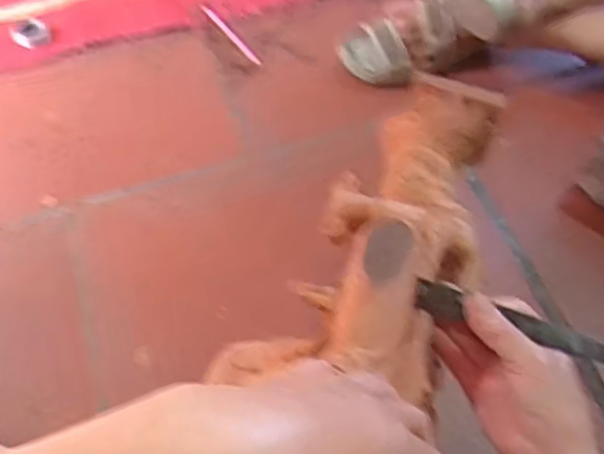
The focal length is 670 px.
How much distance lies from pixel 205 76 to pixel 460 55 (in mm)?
371

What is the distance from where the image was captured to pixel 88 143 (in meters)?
0.954

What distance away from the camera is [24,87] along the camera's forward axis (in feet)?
3.303

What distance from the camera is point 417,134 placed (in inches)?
25.15

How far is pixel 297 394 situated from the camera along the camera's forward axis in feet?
0.904

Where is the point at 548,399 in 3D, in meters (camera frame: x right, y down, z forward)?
(0.148, 0.104, 0.407)

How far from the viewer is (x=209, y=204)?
83.7cm

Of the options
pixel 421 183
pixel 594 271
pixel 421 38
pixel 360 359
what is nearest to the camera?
pixel 360 359

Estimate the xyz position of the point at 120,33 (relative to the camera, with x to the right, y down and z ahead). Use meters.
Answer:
(-0.286, -0.304, 1.052)

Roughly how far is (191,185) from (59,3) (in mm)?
466

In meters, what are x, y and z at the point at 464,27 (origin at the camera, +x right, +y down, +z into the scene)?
(0.212, -0.261, 0.890)

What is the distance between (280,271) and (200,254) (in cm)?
11.1

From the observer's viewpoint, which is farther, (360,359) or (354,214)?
(354,214)

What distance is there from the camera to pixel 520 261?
80.6cm

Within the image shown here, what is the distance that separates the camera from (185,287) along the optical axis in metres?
0.806

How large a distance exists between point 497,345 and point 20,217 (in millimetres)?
670

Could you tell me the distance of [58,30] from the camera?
1.058m

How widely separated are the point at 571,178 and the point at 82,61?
28.54 inches

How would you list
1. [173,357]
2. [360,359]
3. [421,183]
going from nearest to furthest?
[360,359]
[421,183]
[173,357]

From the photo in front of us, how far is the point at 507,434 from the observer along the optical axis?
418 millimetres

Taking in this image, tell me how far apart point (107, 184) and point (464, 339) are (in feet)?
1.923

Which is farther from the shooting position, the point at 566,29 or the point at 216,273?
the point at 566,29
